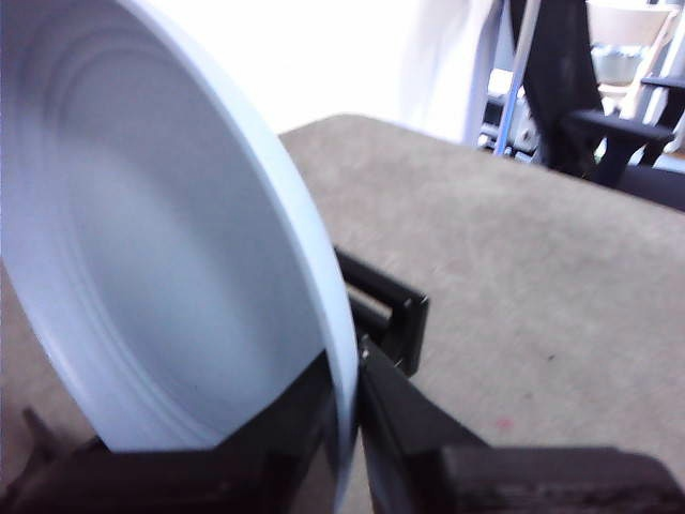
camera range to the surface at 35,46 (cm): 15.0
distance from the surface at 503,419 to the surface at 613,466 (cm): 33.9
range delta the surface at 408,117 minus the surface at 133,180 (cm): 98.8
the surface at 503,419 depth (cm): 36.8
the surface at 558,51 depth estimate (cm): 140.5
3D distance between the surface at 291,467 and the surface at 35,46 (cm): 15.3
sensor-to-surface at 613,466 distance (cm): 5.5
